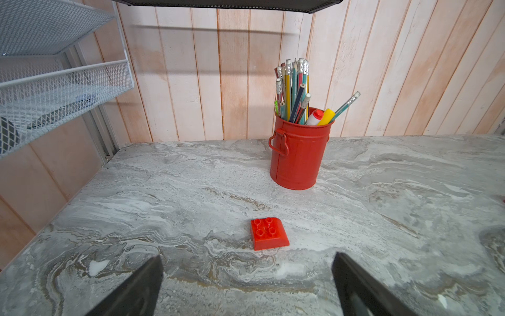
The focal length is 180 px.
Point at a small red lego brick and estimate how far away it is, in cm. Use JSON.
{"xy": [267, 228], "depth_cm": 23.3}
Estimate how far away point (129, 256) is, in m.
0.22
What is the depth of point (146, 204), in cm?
28.4
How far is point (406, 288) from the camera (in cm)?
19.6
